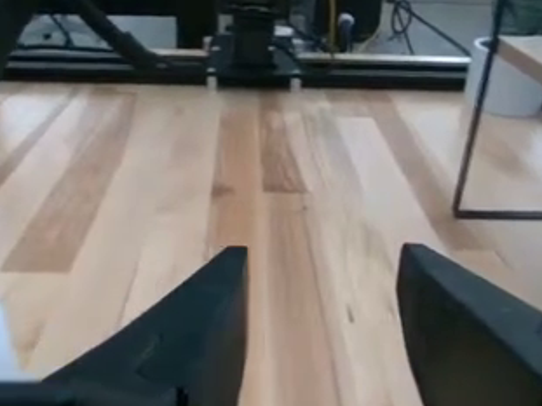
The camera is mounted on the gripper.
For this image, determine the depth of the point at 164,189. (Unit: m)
~0.486 m
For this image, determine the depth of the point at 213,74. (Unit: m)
~0.744 m
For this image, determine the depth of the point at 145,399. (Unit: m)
~0.051 m
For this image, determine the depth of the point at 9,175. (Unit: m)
~0.498 m
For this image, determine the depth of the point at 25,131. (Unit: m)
~0.590 m
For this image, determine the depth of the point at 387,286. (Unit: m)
~0.380 m
